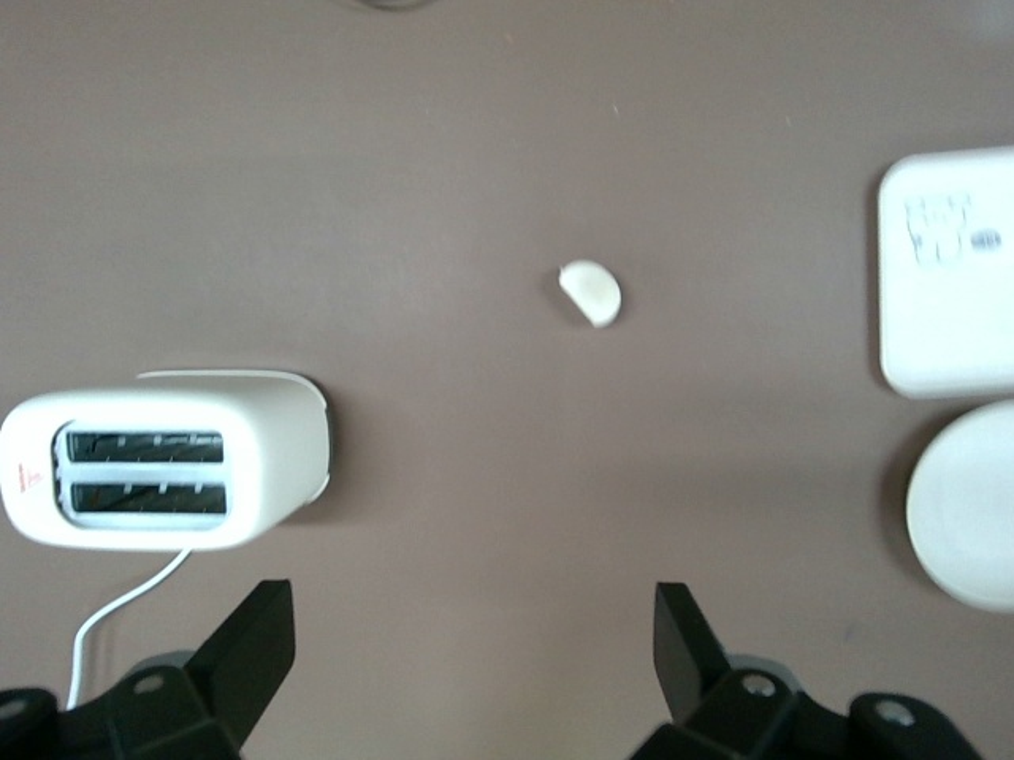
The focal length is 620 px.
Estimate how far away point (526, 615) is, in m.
0.64
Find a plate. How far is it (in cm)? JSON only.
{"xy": [967, 507], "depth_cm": 59.1}
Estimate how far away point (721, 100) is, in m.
0.58
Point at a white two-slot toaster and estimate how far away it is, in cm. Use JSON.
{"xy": [160, 467], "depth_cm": 51.3}
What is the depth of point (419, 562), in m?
0.64
